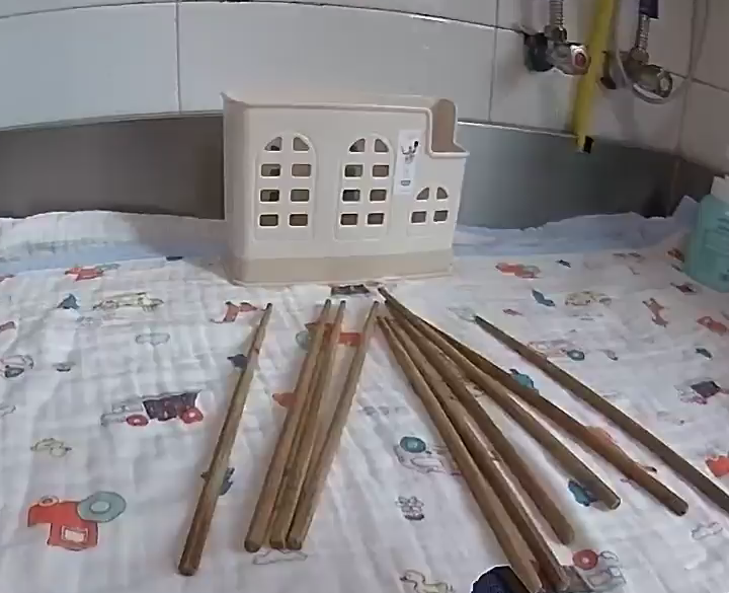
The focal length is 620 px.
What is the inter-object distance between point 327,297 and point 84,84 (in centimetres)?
29.6

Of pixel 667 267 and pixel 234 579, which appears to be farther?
pixel 667 267

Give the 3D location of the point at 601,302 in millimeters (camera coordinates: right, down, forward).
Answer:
(212, -1, 528)

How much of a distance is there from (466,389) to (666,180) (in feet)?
1.92

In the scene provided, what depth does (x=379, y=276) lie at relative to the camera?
510 millimetres

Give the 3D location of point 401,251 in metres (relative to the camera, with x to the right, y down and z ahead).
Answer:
(0.031, -0.037, 0.511)

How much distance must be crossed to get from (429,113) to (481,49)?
9.00 inches

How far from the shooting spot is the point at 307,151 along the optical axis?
17.41 inches

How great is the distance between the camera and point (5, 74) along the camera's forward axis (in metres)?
0.47

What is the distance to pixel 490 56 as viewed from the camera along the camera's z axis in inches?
25.26

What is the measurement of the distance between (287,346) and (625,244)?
0.49m

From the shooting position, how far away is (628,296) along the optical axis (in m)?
0.55

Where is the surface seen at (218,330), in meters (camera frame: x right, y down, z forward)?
(-0.095, 0.022, 0.399)

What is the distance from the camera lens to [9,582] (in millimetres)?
195

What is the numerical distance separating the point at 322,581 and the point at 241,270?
0.948 feet

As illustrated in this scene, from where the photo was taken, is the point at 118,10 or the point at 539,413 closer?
the point at 539,413

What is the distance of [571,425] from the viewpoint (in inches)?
13.62

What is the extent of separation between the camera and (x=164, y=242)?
20.74 inches

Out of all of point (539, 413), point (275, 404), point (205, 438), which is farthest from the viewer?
point (539, 413)

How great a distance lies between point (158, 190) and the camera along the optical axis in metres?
0.54

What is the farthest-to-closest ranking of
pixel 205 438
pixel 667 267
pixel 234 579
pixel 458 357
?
pixel 667 267
pixel 458 357
pixel 205 438
pixel 234 579

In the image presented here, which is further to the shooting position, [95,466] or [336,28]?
[336,28]

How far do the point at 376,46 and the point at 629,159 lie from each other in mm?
356
